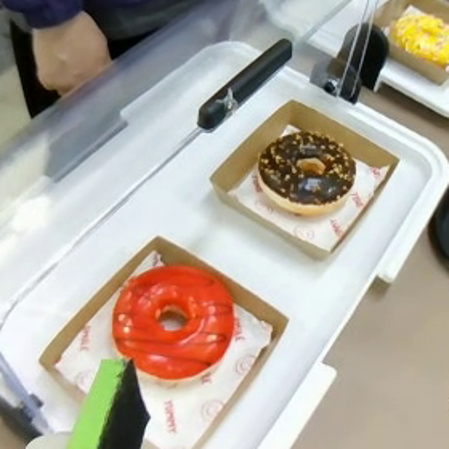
the red donut width estimate = 9.1 cm
depth reading for the red donut = 43.2 cm
